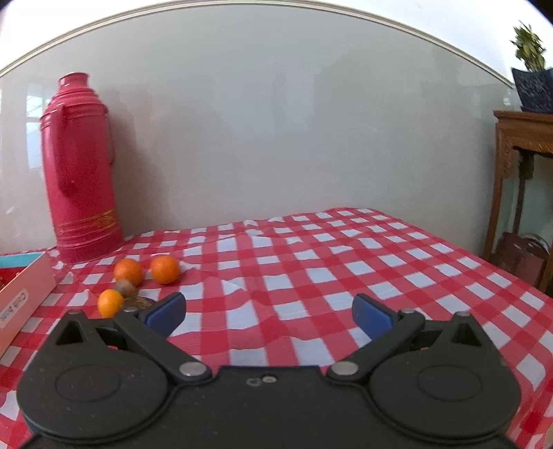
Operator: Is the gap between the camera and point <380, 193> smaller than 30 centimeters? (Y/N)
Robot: N.
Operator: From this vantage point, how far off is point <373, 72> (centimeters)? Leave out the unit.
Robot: 52.8
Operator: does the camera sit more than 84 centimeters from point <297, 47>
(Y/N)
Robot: N.
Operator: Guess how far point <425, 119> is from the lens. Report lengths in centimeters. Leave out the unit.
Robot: 59.2
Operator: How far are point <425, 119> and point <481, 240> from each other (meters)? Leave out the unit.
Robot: 0.580
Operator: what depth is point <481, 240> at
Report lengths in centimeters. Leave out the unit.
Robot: 78.9
